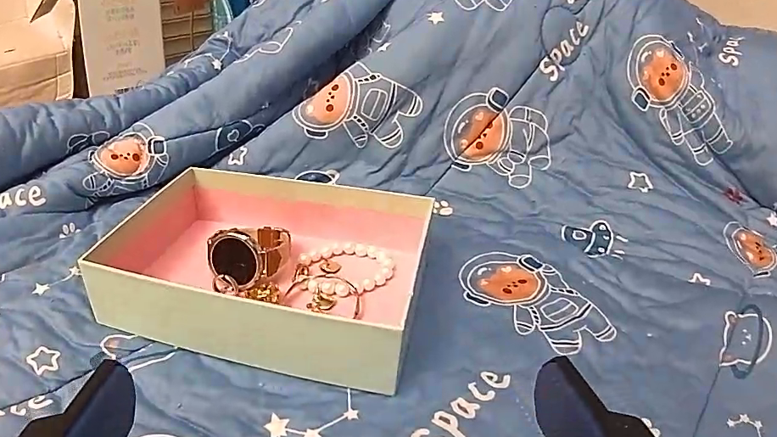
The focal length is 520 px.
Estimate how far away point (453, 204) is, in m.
0.456
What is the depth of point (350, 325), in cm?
25.5
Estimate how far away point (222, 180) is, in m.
0.414
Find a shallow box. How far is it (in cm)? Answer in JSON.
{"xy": [161, 258], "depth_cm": 38.7}
